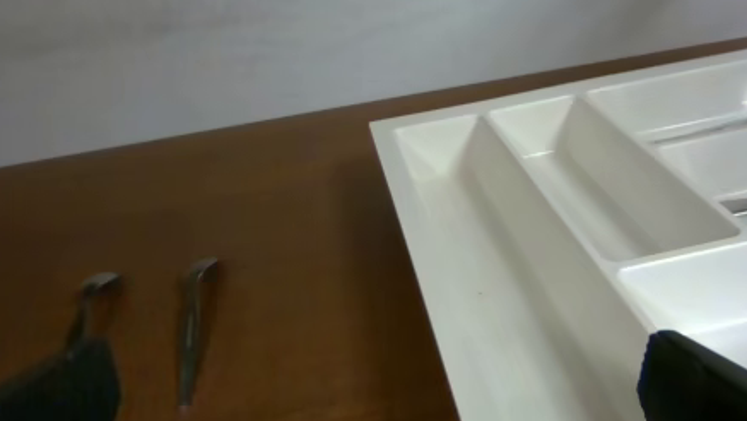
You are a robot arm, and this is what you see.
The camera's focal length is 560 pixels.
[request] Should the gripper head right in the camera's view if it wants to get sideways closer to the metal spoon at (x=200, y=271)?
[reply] no
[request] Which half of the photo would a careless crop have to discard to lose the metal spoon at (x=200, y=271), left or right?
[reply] left
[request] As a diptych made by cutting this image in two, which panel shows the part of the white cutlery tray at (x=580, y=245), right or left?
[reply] right
